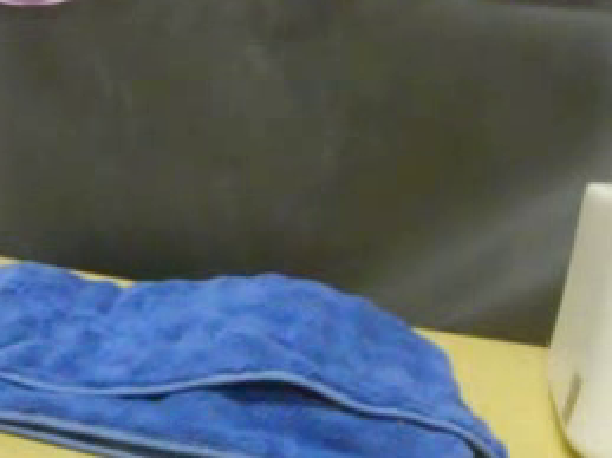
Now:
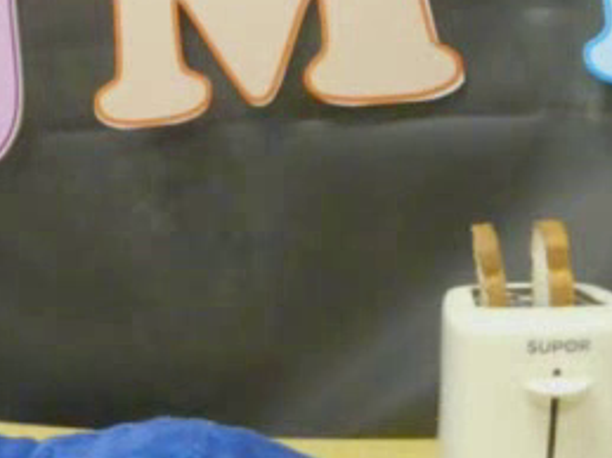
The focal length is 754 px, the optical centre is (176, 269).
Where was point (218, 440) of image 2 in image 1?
[336, 307]
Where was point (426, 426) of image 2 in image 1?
[530, 330]
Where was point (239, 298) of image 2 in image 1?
[344, 169]
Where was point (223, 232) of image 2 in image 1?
[337, 96]
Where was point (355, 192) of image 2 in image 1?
[487, 74]
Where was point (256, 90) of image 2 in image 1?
out of view
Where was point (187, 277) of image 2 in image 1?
[290, 139]
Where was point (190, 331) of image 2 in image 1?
[283, 198]
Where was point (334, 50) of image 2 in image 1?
out of view
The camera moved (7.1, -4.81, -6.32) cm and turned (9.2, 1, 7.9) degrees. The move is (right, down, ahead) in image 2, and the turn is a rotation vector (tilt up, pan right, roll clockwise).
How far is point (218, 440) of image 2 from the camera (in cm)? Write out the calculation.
Same point in image 1: (336, 307)
Lens distortion: too large to triangulate
Depth by eye ≈ 52.3 cm
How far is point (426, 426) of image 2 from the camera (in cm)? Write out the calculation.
Same point in image 1: (530, 330)
Lens distortion: too large to triangulate
Depth by eye ≈ 70.3 cm
